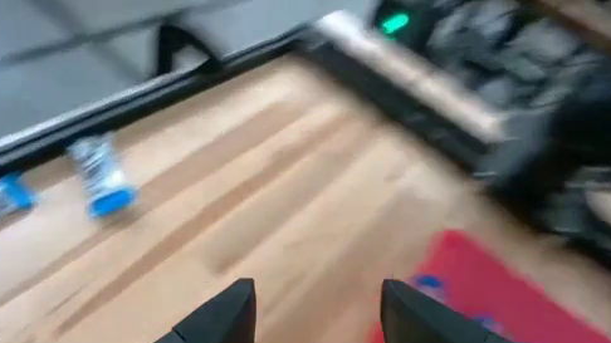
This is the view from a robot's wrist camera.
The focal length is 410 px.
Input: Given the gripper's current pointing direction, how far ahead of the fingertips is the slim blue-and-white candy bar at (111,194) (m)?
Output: 0.227 metres
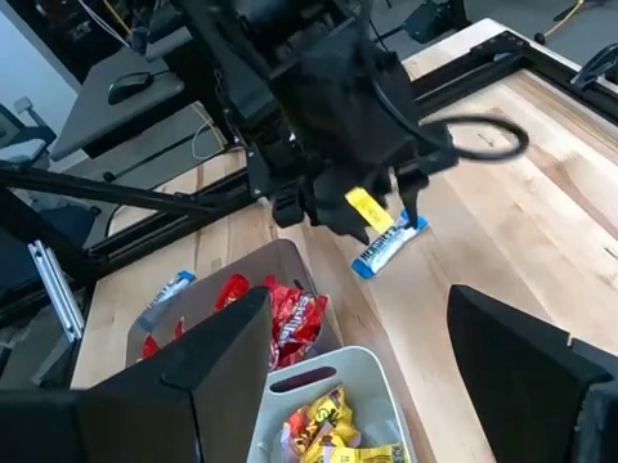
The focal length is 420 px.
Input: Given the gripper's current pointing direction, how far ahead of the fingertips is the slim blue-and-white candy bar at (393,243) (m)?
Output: 0.326 metres
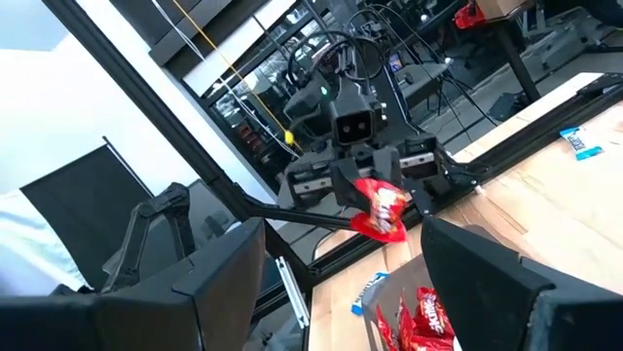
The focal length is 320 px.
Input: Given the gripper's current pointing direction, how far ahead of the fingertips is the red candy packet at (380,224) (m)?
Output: 0.151 metres
